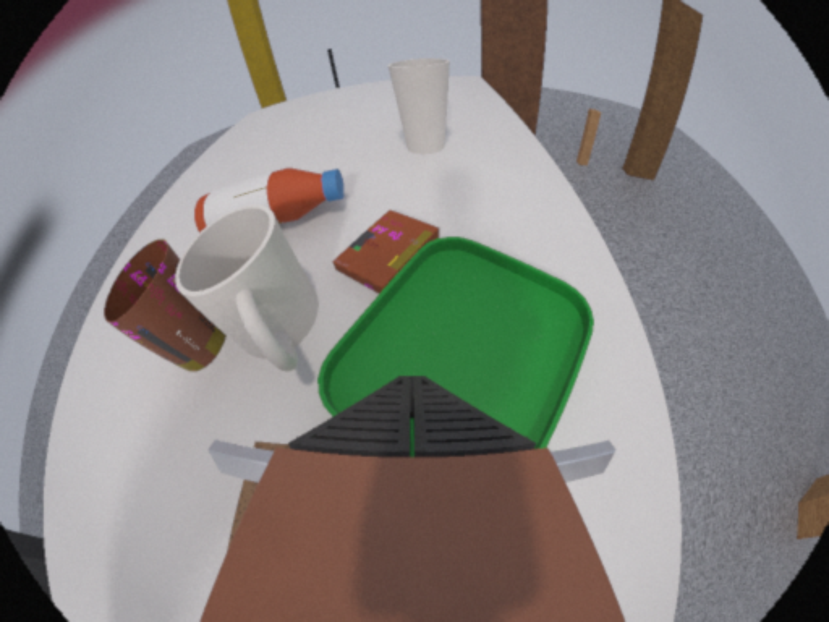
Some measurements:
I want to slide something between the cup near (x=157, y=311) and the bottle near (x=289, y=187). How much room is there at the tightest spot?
0.08 m.
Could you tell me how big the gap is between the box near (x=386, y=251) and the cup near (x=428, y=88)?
0.13 m.
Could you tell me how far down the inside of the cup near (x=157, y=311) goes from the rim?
0.08 m.
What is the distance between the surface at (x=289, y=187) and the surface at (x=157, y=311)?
0.15 m.
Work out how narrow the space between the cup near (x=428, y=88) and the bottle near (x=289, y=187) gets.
0.11 m.
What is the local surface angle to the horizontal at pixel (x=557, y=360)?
0 deg.
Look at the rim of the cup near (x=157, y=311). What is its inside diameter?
0.07 m.
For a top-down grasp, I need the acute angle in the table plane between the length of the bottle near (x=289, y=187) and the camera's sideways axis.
3 deg.
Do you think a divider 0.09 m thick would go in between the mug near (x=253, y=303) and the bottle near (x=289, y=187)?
No.
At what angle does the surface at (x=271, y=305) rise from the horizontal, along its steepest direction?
90 deg.
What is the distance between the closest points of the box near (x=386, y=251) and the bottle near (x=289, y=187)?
0.05 m.
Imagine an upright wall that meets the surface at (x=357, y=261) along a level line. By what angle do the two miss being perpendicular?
1 deg.
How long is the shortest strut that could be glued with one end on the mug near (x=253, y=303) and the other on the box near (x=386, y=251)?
0.02 m.
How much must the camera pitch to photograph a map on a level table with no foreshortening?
33 deg.
